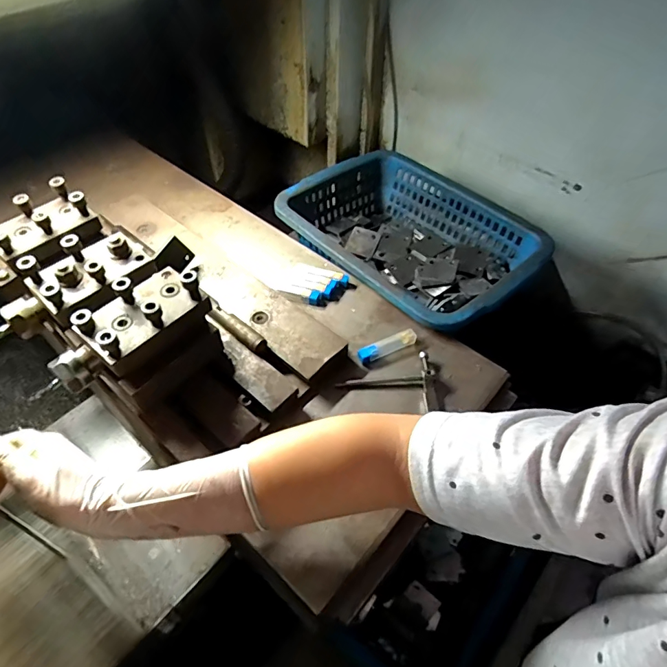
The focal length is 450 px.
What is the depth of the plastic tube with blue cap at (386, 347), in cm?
49.2
